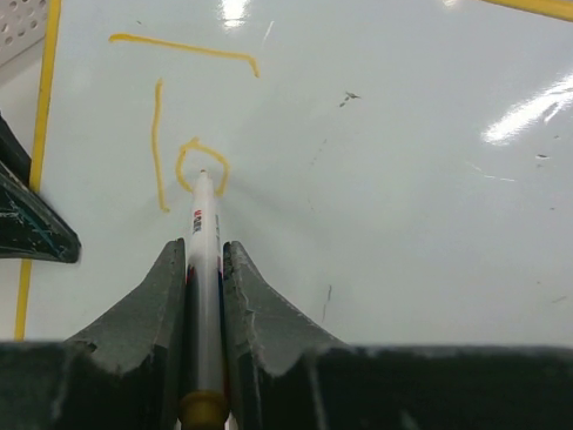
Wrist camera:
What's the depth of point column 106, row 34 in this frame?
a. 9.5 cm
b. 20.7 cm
b.
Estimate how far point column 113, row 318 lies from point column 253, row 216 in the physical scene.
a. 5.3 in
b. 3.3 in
a.
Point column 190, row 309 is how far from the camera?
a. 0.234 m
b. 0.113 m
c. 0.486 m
b.
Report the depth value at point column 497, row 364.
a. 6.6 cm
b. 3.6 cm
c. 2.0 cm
b.
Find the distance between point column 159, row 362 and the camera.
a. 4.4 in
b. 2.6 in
b.
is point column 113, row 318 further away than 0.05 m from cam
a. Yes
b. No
a.
